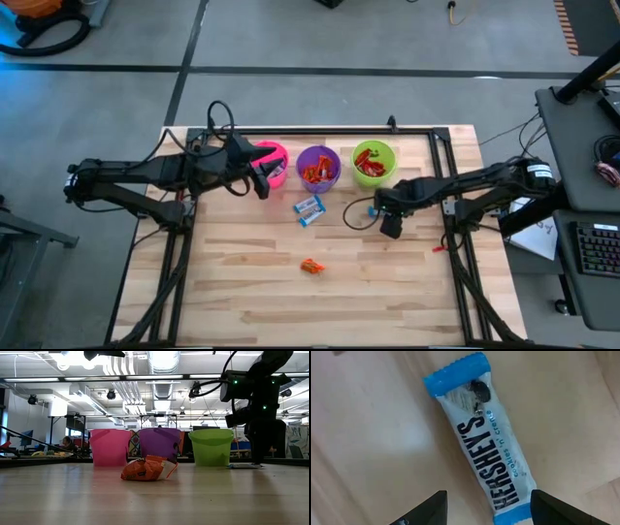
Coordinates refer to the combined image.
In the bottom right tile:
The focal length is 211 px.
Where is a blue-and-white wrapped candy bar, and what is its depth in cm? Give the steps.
Position in the image: (485, 441)
Edge pixels: (451, 363), (529, 518)
Apparent size = sqrt((529 - 451)**2 + (518 - 363)**2) = 174 px
Actual size ~ 9.3 cm
Depth = focal length * actual size / apparent size = 211 * 9.3 / 174 = 11.3 cm
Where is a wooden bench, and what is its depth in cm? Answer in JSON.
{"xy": [348, 461], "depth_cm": 11.5}
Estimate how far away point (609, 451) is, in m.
0.126
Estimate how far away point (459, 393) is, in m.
0.105
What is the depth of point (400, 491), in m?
0.120
